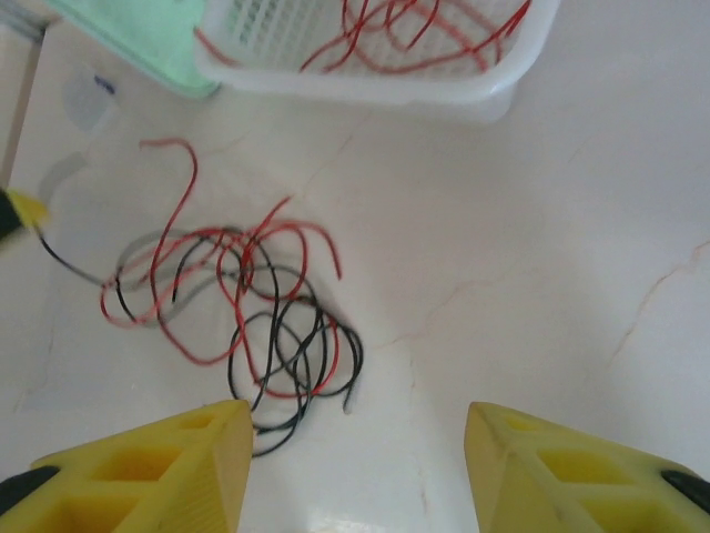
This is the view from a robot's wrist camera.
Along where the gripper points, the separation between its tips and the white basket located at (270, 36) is 354 mm.
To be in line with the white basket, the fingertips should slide 76 mm to the left.
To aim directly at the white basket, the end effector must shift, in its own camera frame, up.
